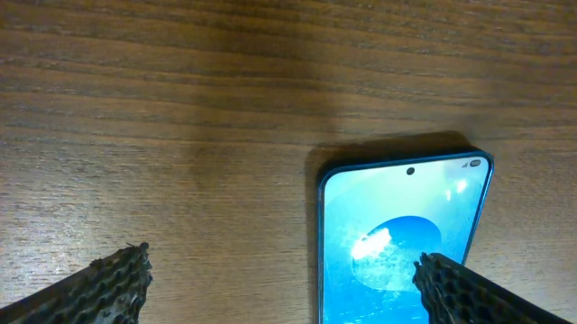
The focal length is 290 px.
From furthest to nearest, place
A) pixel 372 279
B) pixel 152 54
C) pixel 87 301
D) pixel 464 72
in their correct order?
pixel 372 279 > pixel 464 72 > pixel 152 54 > pixel 87 301

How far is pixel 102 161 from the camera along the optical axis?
0.105 metres

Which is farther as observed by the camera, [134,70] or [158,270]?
[158,270]

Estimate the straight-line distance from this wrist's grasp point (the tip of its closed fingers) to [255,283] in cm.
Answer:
5.6

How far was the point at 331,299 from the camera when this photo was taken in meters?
0.143

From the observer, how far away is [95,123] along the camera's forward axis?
99mm

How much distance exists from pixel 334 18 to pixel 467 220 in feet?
0.354

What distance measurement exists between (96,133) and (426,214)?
135 mm

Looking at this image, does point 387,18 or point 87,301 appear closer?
point 87,301

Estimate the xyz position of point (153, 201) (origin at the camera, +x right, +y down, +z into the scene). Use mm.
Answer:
(-53, 15, 115)

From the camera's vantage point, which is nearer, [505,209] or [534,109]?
[534,109]

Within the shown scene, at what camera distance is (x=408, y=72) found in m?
0.110

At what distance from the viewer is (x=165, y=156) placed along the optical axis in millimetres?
108

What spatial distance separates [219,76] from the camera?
9.9 centimetres

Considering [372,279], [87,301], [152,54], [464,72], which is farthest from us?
[372,279]

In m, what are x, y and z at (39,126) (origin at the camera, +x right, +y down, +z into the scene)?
(-0.083, -0.012, 0.097)

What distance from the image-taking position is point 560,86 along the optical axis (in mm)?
124

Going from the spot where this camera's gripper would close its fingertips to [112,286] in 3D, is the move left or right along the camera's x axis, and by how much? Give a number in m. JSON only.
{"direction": "left", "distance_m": 0.046}

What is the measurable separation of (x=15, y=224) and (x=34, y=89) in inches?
2.15

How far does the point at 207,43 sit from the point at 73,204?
79mm

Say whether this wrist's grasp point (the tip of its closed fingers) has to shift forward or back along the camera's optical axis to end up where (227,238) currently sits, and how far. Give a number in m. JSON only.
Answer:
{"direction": "forward", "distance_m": 0.033}

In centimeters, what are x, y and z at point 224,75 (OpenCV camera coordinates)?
(-2.2, -3.0, 9.9)

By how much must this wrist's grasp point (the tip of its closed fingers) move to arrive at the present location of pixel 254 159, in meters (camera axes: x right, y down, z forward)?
(-0.012, -0.035, 0.019)

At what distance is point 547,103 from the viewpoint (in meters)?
0.126

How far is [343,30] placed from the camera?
0.327ft

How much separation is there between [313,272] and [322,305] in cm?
1.7

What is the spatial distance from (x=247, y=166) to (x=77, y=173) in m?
0.062
